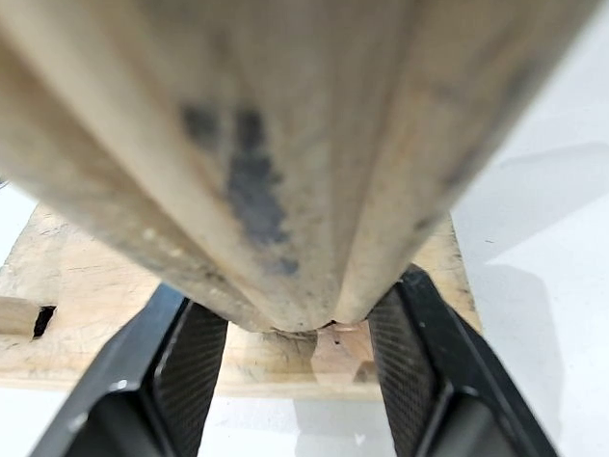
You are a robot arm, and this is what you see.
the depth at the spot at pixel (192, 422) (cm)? roughly 6.4 cm
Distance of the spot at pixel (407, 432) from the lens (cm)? roughly 6.0 cm
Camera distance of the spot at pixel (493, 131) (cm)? roughly 3.8 cm
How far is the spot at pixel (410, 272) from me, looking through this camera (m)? roughly 0.071 m
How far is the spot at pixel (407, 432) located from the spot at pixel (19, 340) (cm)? roughly 19.6 cm
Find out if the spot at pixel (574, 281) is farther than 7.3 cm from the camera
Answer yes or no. yes
